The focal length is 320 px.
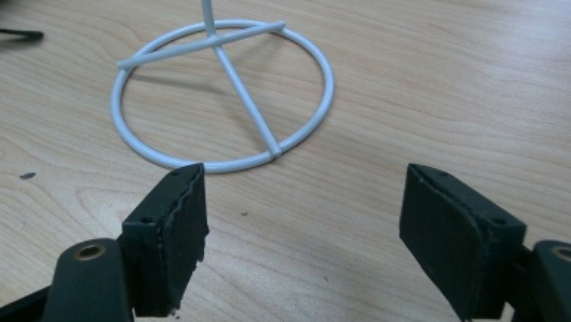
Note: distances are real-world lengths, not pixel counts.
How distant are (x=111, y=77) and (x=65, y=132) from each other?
49mm

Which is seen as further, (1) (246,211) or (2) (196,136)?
(2) (196,136)

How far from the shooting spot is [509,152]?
0.565 feet

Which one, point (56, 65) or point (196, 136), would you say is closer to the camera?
point (196, 136)

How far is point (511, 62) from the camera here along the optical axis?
0.217 metres

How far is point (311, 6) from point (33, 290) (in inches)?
9.98

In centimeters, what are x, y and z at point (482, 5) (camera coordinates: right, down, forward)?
(15.8, -12.5, 26.2)

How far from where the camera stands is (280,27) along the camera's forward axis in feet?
0.755

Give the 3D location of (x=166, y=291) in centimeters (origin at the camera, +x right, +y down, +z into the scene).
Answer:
(-2.5, 2.8, 6.7)

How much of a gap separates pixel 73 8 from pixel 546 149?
0.346 metres

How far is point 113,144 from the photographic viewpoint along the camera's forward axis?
0.568ft

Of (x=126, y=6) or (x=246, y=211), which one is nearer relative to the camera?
(x=246, y=211)

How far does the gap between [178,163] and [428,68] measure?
16.8 cm

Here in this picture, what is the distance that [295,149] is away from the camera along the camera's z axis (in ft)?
0.566

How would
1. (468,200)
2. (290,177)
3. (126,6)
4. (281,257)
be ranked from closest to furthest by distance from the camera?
(468,200) → (281,257) → (290,177) → (126,6)

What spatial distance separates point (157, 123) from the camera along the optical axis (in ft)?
0.599

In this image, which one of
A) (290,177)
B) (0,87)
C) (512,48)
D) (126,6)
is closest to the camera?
(290,177)

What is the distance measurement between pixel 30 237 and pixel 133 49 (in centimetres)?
14.2

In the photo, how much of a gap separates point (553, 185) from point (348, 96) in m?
0.113

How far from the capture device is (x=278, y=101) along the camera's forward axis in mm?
194

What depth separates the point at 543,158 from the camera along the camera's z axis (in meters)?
0.170

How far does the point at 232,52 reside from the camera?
22.3 centimetres

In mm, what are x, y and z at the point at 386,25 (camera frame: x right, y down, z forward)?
(76, -101, 243)
